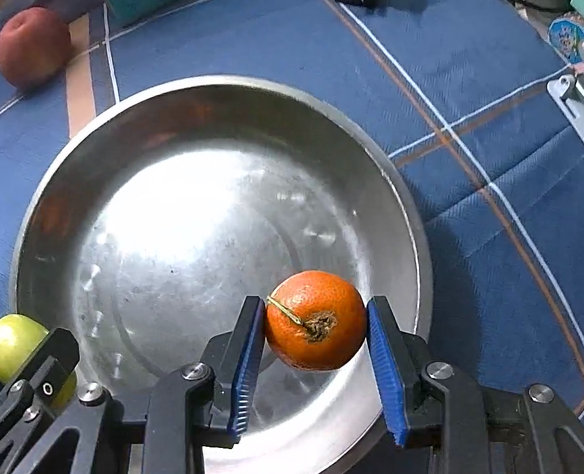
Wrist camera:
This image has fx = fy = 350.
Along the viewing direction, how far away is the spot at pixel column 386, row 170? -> Around 16.7 cm.
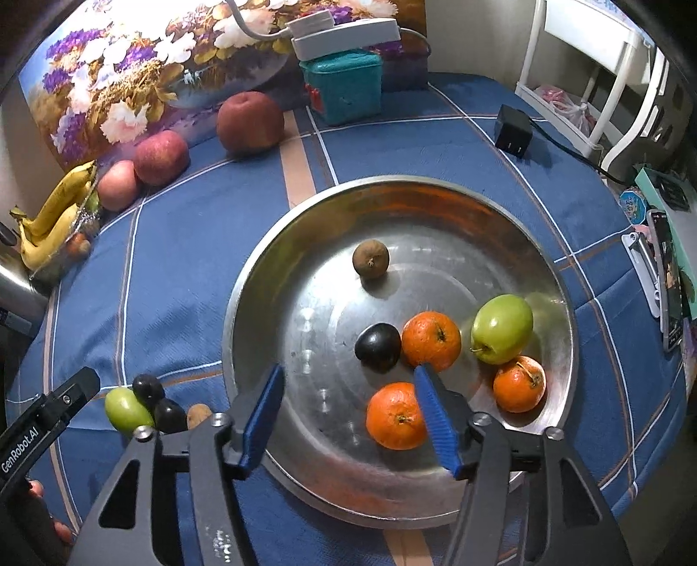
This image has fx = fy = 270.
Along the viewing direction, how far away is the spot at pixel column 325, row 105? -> Around 24.3 cm.
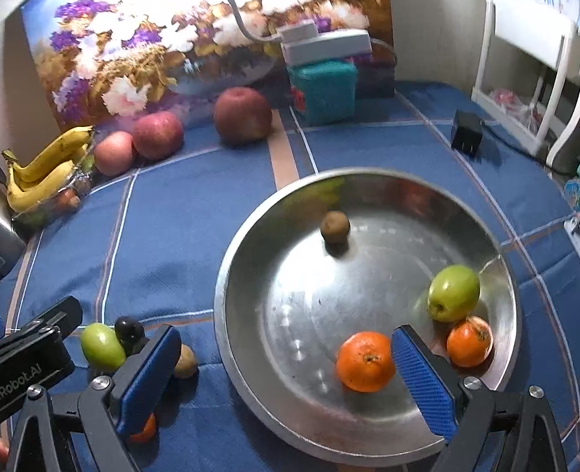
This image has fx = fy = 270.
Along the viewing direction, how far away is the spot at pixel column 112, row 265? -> Around 24.0 cm.
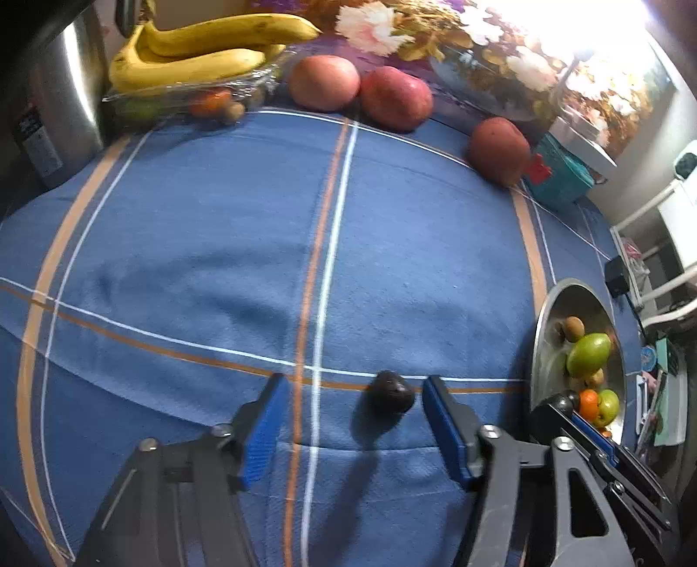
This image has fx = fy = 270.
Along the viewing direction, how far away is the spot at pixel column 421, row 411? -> Around 15.1 cm.
